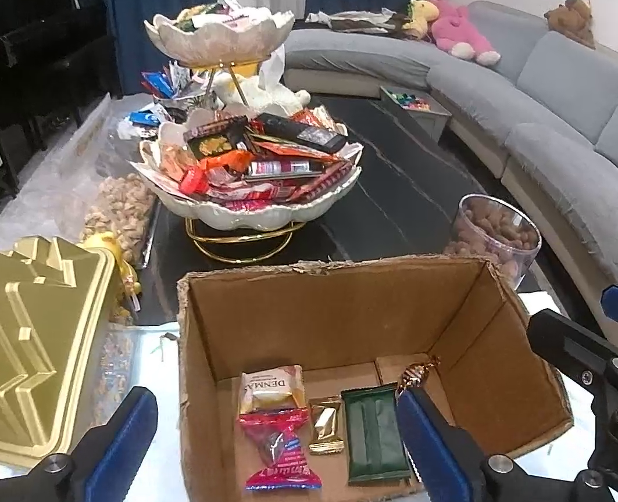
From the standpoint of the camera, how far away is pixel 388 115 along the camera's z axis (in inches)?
34.33

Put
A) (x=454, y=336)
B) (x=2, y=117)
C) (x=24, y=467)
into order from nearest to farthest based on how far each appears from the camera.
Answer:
(x=24, y=467)
(x=454, y=336)
(x=2, y=117)

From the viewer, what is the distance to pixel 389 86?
1.689 meters

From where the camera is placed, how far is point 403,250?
490 millimetres

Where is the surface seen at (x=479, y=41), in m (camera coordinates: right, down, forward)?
(1.053, -1.305, 1.735)

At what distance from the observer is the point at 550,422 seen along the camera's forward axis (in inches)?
7.24

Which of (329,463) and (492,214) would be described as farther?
(492,214)

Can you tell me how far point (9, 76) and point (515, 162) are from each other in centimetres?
202.7

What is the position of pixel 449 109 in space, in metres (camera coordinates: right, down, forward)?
(0.667, -0.683, 1.517)

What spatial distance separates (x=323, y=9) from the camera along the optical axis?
205.0 centimetres

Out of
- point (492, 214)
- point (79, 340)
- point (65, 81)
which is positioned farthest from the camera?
point (65, 81)

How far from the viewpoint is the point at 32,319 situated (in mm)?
188

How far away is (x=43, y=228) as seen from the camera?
1.067 m

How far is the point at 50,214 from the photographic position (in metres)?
1.130

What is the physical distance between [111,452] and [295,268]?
0.555 ft

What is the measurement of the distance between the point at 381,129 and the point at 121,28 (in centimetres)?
204.3

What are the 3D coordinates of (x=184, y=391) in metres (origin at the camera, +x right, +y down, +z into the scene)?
(-0.061, 0.069, 0.160)

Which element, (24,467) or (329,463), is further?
(329,463)

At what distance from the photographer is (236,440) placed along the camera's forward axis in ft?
0.889

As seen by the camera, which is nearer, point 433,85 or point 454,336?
point 454,336

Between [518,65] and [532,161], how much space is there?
3.699ft

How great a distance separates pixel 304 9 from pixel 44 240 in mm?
2465

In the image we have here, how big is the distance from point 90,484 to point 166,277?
0.379 m
